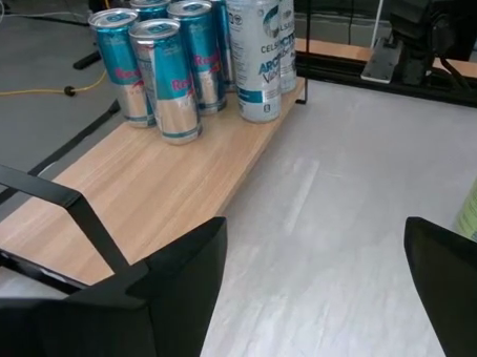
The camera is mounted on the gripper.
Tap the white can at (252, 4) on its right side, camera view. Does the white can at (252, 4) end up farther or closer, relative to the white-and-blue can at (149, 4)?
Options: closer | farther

closer

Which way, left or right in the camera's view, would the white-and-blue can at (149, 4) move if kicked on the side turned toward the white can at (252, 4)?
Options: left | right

left

